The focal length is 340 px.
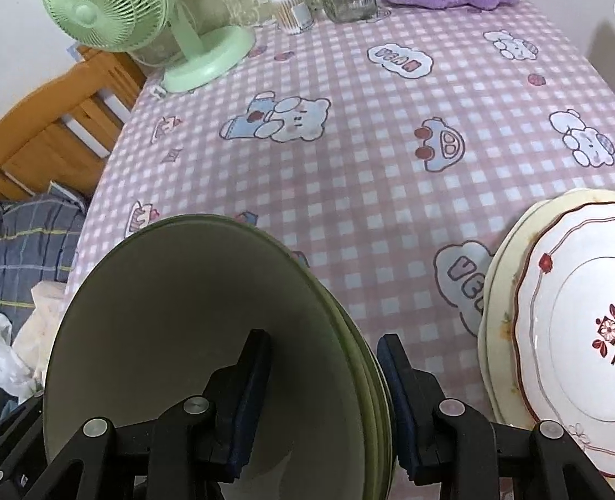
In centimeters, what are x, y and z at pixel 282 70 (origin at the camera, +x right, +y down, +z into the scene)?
(-3.6, -24.1, 41.3)

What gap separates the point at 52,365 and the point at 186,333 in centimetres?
5.9

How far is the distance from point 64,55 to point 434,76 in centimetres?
74.5

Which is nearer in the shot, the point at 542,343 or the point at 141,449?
the point at 141,449

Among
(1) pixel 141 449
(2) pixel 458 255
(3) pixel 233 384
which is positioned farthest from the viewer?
(2) pixel 458 255

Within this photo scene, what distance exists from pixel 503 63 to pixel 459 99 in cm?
10.0

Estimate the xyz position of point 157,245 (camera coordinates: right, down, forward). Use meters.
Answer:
(-0.050, -0.002, 0.107)

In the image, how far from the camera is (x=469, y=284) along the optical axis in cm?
22.6

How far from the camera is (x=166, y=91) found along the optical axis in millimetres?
496

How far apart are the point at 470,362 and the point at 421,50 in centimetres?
36.6

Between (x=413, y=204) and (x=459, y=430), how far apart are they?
22.4 centimetres

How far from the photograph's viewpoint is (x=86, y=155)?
0.787 metres

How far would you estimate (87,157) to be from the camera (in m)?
0.797

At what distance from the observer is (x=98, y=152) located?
2.609 ft

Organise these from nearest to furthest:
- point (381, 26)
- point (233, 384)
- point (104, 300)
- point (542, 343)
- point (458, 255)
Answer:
point (233, 384), point (104, 300), point (542, 343), point (458, 255), point (381, 26)

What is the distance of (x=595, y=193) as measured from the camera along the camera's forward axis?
178 mm

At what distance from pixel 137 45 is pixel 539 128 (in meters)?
0.521

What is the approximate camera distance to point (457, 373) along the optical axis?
203 mm

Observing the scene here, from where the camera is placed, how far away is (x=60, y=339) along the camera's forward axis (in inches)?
4.07

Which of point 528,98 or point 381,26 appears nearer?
point 528,98

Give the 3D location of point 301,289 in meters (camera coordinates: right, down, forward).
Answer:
(-0.002, 0.010, 0.088)

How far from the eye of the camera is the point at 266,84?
16.02 inches

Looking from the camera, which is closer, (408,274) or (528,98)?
(408,274)
